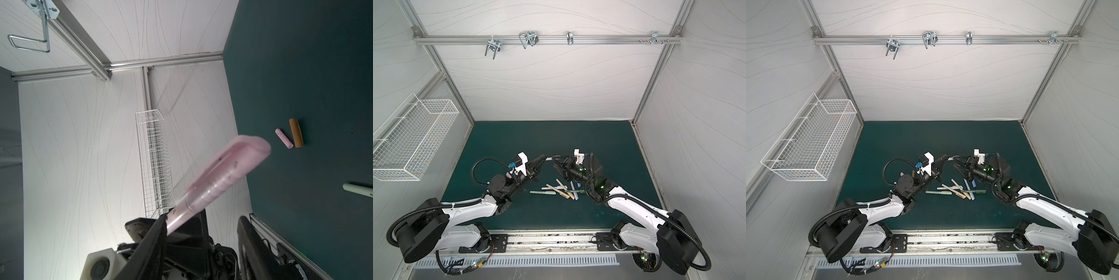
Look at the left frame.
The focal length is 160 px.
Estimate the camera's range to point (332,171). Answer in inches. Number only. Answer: 9.8
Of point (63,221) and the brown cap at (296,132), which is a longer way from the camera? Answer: point (63,221)
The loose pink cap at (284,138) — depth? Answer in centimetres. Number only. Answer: 35.5
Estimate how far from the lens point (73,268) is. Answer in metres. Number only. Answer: 0.690
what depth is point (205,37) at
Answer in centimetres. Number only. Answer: 66.0
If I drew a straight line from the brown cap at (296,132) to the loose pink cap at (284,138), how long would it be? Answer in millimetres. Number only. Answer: 52
